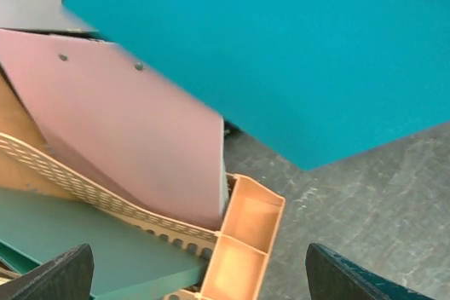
[request] Which half of the frame is the worse place to drop a tool that must not touch the teal binder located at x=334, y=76, left or right?
[reply] Right
[request] Sorting by position in the frame with the highest in the image listed first, which of the teal binder or the green folder comes first?
[reply] The teal binder
[request] To move the green folder off the picture by the shortest route, should it be slid left or right?
[reply] Left
[request] If the image is cropped to the columns between its right edge and the green folder's center, is the teal binder's center inside the crop?
[reply] Yes
[request] If you crop this photo from the top edge downward, is the green folder the last of the two to be cut away, compared with the teal binder?
[reply] Yes
